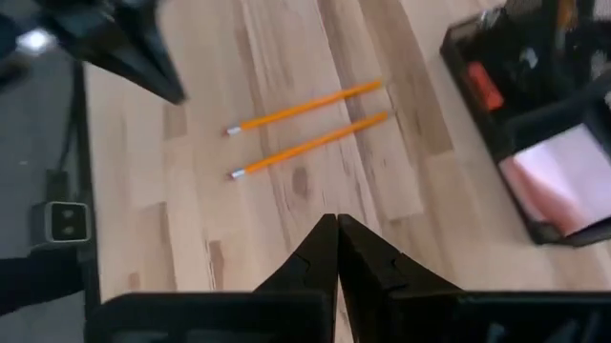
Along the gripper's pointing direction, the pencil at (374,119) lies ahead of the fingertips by 0.213 m.
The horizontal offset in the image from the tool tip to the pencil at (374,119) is 0.052 m to the right.
